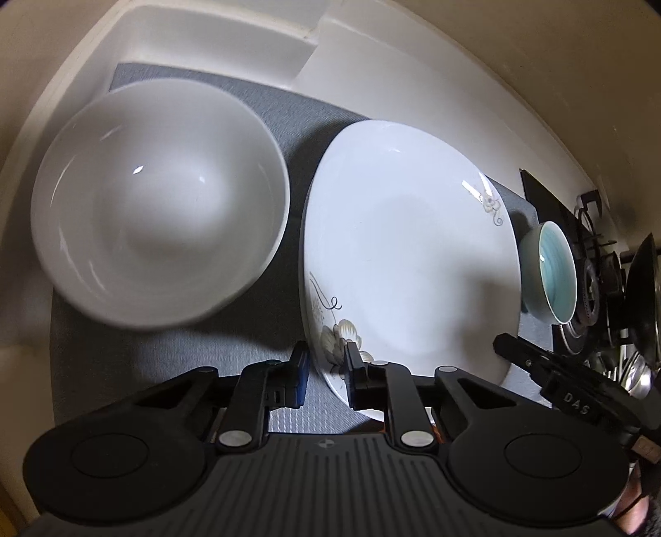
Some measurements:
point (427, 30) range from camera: 26.1 cm
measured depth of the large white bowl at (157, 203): 14.9 cm
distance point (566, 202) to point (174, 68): 66.3 cm
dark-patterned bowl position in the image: not in this picture
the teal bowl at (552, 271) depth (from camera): 32.9 cm
